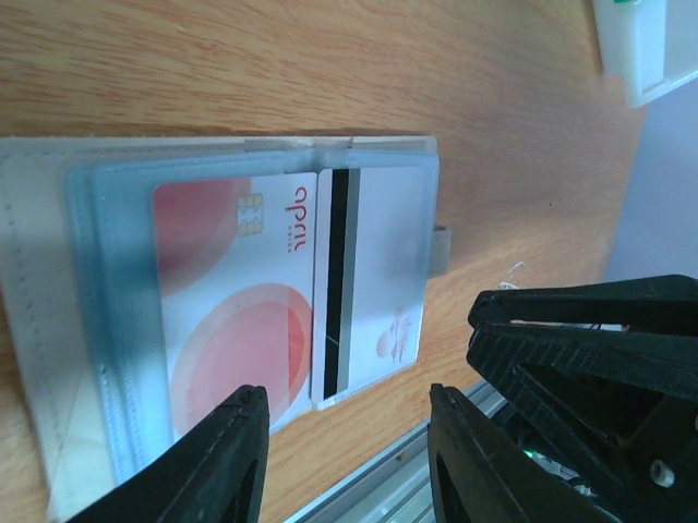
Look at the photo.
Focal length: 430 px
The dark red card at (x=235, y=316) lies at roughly 121 millimetres from the camera.
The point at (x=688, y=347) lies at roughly 117 millimetres from the camera.
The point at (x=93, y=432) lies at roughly 102 millimetres from the camera.
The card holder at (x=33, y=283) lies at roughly 86 millimetres from the camera.
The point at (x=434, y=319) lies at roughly 236 millimetres from the camera.
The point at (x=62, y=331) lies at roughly 92 millimetres from the camera.
